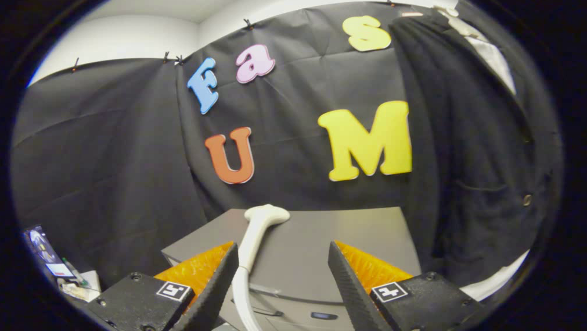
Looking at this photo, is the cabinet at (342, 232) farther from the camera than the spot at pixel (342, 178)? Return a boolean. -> False
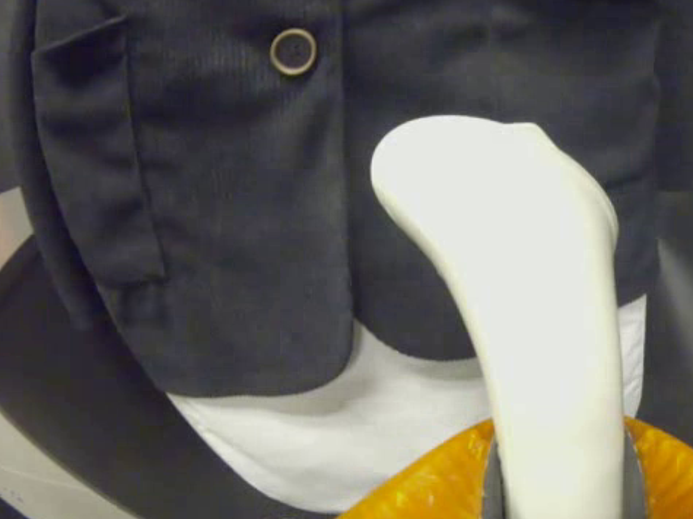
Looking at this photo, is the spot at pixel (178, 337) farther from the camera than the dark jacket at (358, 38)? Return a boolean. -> True
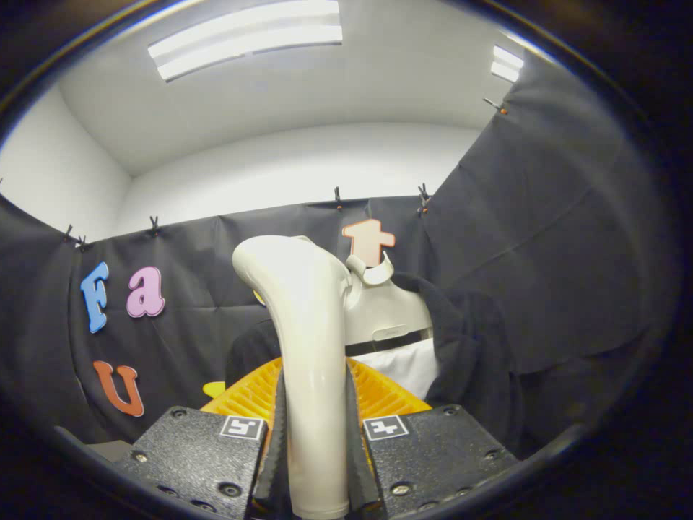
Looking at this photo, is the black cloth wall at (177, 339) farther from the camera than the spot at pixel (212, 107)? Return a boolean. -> False
